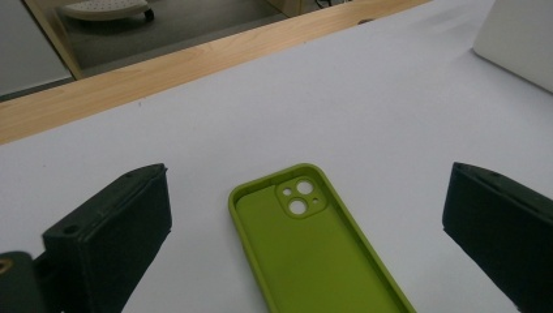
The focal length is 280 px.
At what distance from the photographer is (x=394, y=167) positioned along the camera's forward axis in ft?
0.785

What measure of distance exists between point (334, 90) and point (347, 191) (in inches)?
4.90

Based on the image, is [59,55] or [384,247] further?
[59,55]

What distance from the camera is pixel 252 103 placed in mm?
285

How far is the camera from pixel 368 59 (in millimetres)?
340

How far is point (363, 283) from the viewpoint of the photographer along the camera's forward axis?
0.179m

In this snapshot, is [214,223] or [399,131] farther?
[399,131]

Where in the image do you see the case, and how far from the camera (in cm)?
(320, 248), 19.2 cm

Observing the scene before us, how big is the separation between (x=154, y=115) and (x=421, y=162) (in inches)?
9.76

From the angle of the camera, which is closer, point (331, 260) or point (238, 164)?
point (331, 260)

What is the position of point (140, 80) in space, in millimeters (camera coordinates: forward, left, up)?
(334, 163, 91)

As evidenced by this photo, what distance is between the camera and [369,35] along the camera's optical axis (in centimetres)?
37.4

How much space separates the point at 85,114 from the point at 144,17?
5.422ft

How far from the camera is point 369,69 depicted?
0.326m

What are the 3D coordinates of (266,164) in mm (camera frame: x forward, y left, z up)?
(238, 9, -7)

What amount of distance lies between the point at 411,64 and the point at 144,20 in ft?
5.665

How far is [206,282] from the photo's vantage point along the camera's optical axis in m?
0.179

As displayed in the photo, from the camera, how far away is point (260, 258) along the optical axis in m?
0.187
